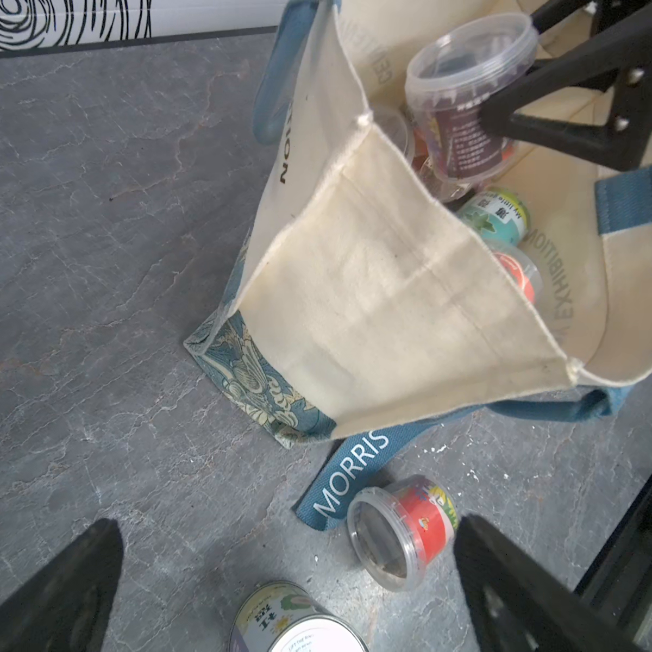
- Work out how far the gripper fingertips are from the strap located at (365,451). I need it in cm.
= 25
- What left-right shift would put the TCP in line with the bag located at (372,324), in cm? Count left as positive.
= -4
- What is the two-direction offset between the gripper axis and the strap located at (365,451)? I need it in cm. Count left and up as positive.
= (-7, -15)
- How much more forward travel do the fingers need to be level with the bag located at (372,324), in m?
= 0.09
